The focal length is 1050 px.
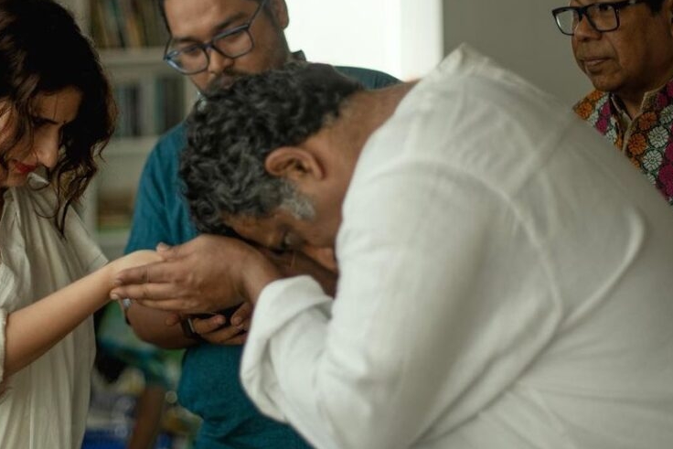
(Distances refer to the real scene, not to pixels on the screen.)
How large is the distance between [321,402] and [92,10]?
3.96m

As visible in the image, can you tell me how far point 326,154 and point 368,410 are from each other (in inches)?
12.2

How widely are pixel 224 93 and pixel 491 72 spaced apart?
306mm

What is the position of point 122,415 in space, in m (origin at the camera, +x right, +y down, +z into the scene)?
(-0.79, 0.71, 3.88)

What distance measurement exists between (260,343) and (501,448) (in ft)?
0.89

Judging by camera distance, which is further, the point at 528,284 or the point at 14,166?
the point at 14,166

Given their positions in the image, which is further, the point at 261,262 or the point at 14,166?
the point at 14,166

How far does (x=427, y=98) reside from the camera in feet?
3.61

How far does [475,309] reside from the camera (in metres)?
1.02

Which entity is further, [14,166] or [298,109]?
[14,166]

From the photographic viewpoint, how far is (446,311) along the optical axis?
0.98 metres

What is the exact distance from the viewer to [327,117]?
1.17 metres

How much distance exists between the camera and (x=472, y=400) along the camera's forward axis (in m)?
1.06

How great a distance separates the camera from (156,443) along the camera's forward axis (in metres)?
3.82

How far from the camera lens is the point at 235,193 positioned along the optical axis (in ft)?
3.90

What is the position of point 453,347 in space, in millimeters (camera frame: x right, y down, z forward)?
(111, 117, 1012)

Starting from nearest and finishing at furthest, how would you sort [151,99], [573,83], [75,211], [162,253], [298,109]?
1. [298,109]
2. [162,253]
3. [75,211]
4. [573,83]
5. [151,99]

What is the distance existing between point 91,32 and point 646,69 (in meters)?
3.14

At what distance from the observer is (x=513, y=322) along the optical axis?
103 cm

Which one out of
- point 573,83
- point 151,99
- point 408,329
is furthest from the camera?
point 151,99

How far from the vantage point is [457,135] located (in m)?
1.04

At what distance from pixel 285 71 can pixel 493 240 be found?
0.36m

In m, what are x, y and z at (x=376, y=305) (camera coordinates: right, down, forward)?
(0.04, 0.07, 0.97)
